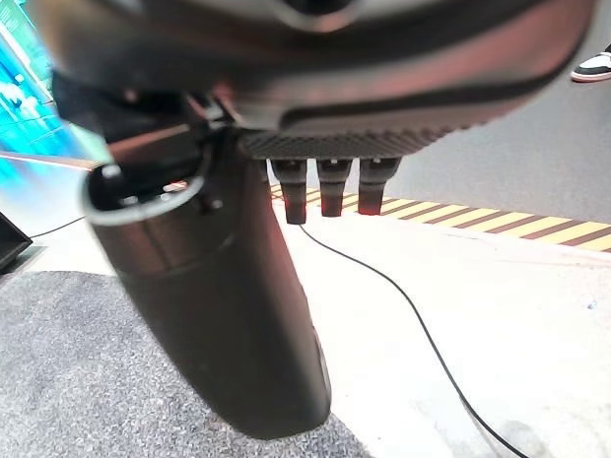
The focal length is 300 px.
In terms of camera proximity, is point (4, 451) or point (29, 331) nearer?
point (4, 451)

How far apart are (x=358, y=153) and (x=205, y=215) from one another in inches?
1.80

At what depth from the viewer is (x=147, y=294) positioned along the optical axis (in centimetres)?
4.6

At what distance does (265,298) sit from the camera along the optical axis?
0.055m

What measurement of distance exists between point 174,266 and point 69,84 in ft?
0.097

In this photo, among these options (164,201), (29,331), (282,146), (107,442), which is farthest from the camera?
(29,331)

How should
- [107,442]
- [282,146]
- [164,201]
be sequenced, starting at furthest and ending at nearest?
[107,442] > [282,146] > [164,201]

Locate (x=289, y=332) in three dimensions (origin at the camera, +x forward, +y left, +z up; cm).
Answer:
(6.1, 0.3, -2.1)

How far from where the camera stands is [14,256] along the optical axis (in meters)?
0.966

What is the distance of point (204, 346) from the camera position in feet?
0.170

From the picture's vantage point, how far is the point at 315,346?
0.245 feet

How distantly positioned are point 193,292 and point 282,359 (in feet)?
0.084

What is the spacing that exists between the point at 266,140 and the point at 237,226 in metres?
0.022

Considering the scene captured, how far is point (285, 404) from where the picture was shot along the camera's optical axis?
0.220 ft

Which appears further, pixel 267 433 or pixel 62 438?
pixel 62 438

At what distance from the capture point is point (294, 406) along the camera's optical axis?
0.227 feet

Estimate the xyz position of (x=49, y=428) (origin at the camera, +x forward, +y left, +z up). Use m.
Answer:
(0.438, 0.390, -0.306)

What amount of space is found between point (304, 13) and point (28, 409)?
2.366 feet

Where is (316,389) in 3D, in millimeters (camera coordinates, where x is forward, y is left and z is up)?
(73, -3, -40)

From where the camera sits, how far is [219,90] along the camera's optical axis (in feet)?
0.160

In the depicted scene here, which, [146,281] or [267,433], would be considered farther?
[267,433]

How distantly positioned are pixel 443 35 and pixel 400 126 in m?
0.017

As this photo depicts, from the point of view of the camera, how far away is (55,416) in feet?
1.488
